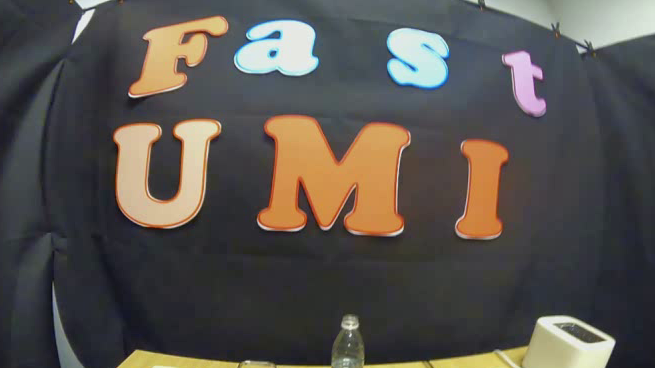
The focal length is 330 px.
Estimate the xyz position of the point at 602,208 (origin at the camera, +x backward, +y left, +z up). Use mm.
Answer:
(-748, -881, -40)

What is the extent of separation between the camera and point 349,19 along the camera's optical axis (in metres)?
0.729

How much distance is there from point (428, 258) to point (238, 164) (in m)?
0.507

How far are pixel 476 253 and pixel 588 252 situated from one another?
0.427 m

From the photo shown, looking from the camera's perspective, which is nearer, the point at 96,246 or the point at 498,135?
the point at 96,246

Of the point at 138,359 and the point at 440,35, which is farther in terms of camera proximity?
the point at 440,35

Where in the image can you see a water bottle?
(348, 359)

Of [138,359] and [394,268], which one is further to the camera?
[394,268]

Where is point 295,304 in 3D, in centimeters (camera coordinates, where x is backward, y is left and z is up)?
(-68.4, 7.6, -31.2)

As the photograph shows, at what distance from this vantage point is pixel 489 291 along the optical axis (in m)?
0.737

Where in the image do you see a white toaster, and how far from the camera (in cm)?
(566,355), 34.1 cm

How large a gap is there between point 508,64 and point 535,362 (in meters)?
0.870

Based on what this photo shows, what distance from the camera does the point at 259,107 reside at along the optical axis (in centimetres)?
69.6

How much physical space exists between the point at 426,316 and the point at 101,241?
835 millimetres

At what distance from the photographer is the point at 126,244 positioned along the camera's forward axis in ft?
2.101

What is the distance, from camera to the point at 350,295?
699mm

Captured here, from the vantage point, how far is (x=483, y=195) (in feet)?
2.447

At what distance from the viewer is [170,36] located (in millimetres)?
672

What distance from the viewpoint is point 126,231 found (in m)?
0.641
